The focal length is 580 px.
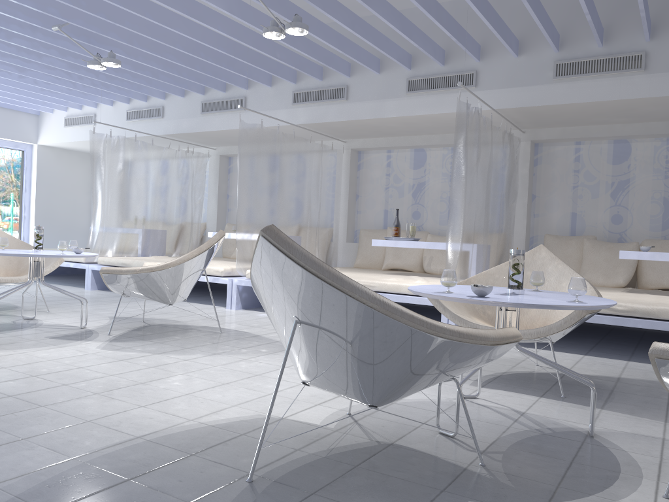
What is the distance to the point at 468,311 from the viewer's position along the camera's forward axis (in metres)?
3.37

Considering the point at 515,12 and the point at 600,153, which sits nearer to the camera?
the point at 515,12

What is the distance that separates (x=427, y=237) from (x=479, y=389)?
3.97m

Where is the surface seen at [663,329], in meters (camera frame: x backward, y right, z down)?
(-3.73, 2.12, 0.51)

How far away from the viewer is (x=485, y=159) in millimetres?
5044

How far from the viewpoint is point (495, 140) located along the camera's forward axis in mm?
5391

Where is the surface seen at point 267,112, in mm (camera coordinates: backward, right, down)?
(-6717, -776, -1602)

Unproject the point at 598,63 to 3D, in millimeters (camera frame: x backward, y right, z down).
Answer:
(-5048, 2297, -1631)

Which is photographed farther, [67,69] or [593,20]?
[67,69]

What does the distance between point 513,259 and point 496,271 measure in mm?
1215

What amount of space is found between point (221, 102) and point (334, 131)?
4.77 feet

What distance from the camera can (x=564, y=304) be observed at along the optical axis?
79.6 inches

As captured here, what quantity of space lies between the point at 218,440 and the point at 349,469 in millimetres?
497

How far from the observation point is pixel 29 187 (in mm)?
9143

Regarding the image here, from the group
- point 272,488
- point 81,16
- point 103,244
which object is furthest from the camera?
point 103,244

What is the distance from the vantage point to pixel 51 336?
3818 millimetres

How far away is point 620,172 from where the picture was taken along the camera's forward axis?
5.88 m

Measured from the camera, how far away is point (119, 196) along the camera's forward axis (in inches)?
279

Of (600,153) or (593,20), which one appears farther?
(600,153)

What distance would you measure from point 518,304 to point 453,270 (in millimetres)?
347

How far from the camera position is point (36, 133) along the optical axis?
9.06 m

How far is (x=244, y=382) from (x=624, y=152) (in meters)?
4.81

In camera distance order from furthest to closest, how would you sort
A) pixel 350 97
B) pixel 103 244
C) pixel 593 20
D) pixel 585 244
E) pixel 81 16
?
pixel 103 244
pixel 350 97
pixel 585 244
pixel 81 16
pixel 593 20
